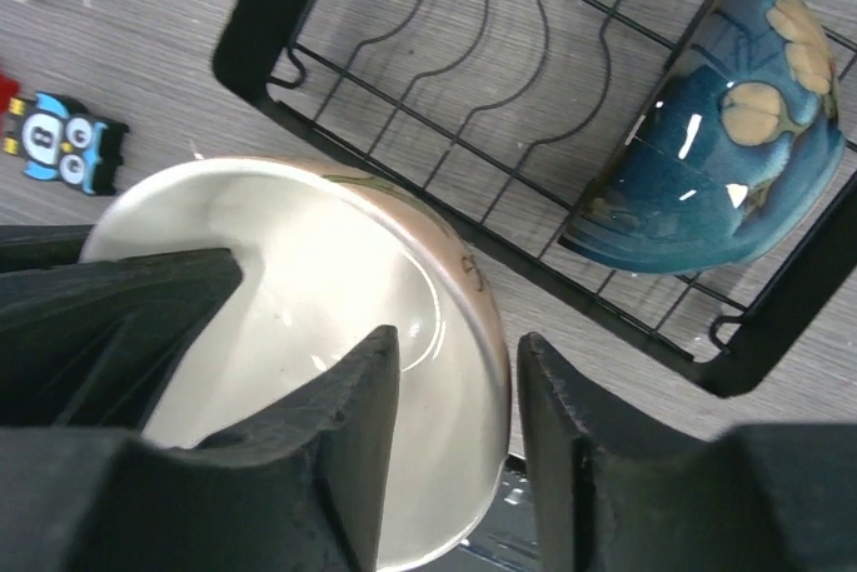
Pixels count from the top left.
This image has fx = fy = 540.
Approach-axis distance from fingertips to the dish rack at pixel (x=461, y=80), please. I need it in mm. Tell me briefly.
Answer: Approximately 192 mm.
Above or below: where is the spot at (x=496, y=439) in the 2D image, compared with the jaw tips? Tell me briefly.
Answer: In the 2D image, the spot at (x=496, y=439) is below the jaw tips.
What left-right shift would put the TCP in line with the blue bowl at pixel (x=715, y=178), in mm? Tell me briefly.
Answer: Approximately 79 mm right.
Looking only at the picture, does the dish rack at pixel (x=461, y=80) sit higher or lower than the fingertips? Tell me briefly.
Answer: The dish rack at pixel (x=461, y=80) is higher in the picture.
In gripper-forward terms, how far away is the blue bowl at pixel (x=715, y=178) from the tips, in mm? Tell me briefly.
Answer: 47 mm from the fingertips.
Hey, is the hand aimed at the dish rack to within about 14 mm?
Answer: No
